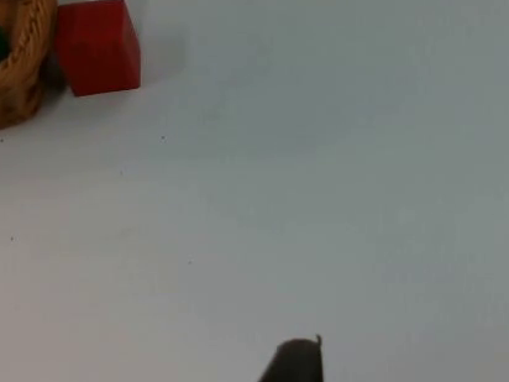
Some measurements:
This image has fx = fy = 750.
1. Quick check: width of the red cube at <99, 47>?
For the red cube at <99, 47>, the width is 61mm.
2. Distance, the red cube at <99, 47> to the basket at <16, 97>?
The red cube at <99, 47> and the basket at <16, 97> are 65mm apart.
